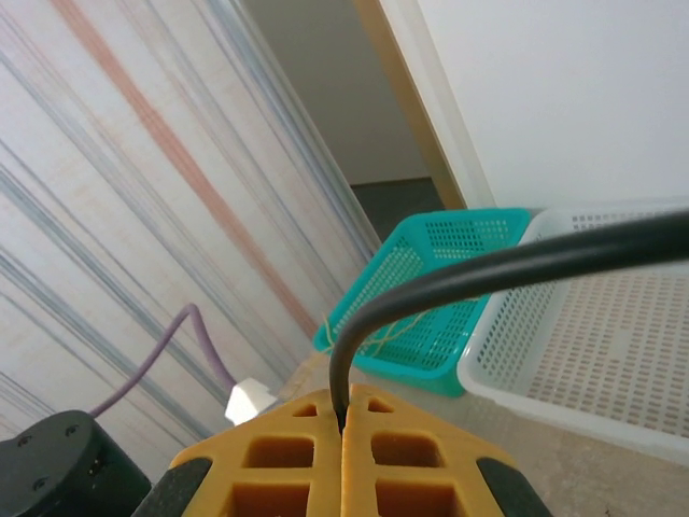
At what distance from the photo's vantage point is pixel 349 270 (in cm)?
101.3

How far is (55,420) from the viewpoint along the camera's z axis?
0.220 metres

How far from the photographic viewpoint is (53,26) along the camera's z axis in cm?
60.4

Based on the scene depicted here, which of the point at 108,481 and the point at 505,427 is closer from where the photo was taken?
the point at 108,481

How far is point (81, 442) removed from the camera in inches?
7.93

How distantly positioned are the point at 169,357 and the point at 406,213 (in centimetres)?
213.2

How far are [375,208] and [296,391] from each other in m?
2.333

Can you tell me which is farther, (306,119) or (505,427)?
(306,119)

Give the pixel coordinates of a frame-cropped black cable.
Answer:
(484, 271)

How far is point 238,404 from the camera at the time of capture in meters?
0.226

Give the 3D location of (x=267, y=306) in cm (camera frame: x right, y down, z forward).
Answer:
(-15.2, 10.3, 86.9)

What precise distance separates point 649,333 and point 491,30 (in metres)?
0.465

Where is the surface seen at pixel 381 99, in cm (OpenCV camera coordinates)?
(24.2, -95.2, 257.8)

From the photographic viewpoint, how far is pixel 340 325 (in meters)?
0.734

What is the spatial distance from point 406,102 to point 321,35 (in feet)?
6.664

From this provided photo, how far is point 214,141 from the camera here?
2.541ft

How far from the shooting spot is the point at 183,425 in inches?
29.98

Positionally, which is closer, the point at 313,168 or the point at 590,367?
the point at 590,367
